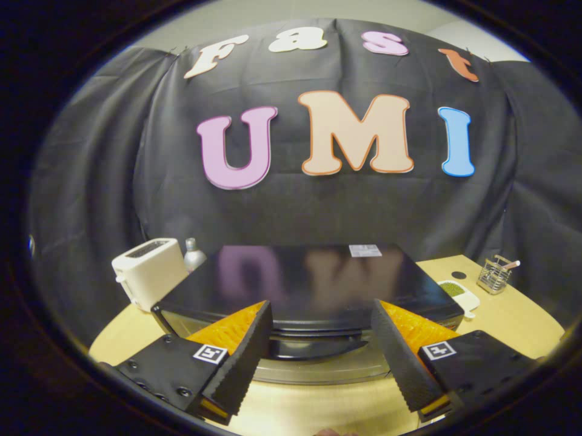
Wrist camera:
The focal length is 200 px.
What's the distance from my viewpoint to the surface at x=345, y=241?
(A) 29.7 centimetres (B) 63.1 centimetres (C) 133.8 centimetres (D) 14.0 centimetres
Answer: B
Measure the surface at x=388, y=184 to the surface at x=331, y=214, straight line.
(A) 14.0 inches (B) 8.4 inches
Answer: B
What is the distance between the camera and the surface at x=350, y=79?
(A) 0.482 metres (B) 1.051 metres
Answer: A
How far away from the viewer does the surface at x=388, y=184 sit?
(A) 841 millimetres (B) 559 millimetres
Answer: B
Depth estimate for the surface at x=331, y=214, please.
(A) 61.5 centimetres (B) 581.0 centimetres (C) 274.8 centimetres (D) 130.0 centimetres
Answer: A
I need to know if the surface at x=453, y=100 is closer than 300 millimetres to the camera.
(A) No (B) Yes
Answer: A
